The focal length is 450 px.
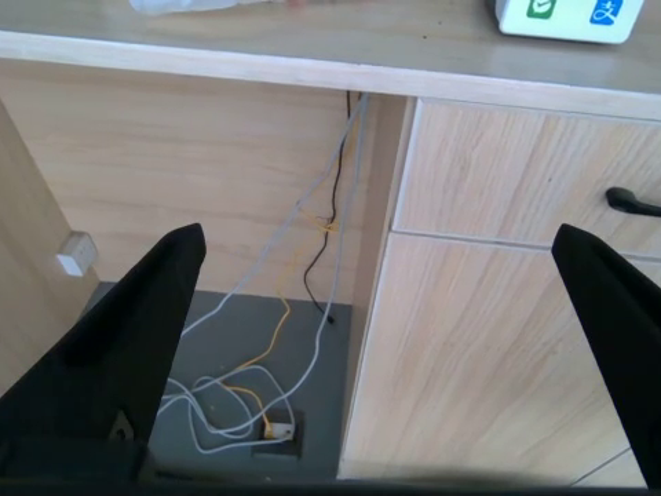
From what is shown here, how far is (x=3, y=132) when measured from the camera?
1008mm

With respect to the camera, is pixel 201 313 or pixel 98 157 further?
pixel 201 313

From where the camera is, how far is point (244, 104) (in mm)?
926

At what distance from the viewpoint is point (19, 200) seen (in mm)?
1069

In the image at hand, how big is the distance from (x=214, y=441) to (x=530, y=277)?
0.96 metres

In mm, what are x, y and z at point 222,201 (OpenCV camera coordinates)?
(-258, -109, 1127)

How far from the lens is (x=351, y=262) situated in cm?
122.4

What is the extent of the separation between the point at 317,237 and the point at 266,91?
1.308 ft

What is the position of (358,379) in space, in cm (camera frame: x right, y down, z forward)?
(3.7, 17.1, 59.5)

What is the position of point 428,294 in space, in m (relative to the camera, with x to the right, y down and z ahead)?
(0.095, 0.045, 0.438)

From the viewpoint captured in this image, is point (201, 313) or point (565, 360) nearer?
point (565, 360)

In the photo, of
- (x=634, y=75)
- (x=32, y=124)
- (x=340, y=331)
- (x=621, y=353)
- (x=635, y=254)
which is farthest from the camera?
(x=340, y=331)

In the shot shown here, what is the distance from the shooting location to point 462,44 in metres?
0.30

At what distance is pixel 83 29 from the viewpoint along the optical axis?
29.6cm

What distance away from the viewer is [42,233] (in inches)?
45.24

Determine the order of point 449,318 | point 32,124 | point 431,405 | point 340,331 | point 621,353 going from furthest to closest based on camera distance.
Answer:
point 340,331
point 32,124
point 431,405
point 449,318
point 621,353

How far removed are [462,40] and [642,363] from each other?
0.28 metres

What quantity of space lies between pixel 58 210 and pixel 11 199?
0.15m

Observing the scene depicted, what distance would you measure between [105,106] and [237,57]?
82.4 cm

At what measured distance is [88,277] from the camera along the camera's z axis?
135.5cm

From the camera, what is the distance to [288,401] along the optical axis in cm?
118.1

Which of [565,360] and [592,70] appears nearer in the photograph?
[592,70]

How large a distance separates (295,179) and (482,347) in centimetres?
65.4
